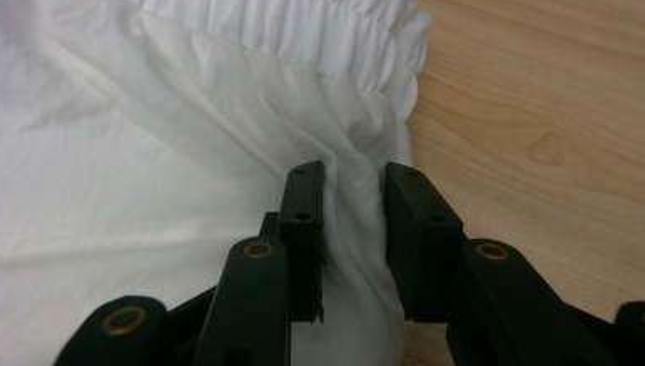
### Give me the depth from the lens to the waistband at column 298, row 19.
11.9 cm

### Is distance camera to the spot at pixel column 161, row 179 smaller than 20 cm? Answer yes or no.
yes

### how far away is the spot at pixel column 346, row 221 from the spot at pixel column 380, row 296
2.0 cm

